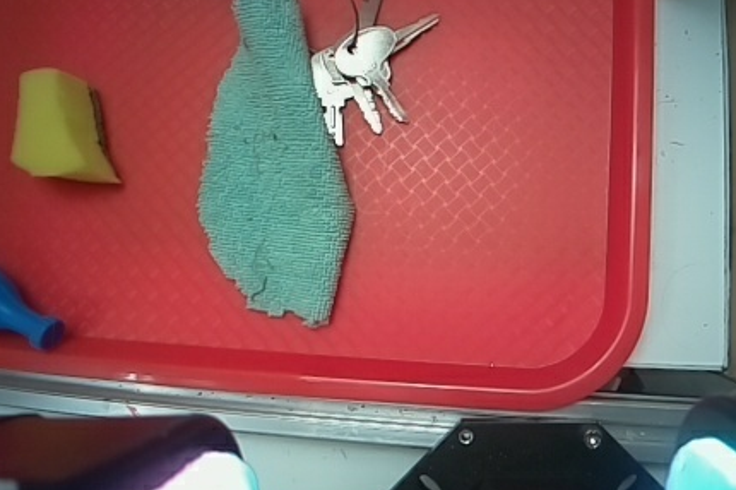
- Would a person facing the camera need to reach to their right to get the green sponge?
= yes
- For a person standing where the camera is and facing the same way, which hand, right or left, is farther from the green sponge?
= right
